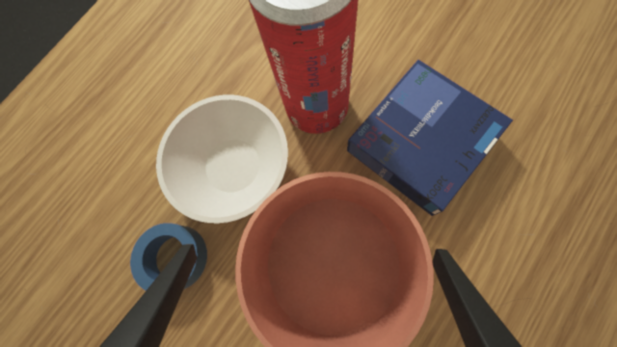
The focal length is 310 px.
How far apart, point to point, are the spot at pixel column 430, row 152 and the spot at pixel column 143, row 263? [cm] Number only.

22.1

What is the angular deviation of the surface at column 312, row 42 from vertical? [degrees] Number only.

0

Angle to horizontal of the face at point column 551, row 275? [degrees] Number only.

0

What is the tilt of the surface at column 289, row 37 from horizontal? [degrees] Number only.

90

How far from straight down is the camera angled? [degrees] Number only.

16

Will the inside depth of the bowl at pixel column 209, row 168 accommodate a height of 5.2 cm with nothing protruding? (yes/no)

No

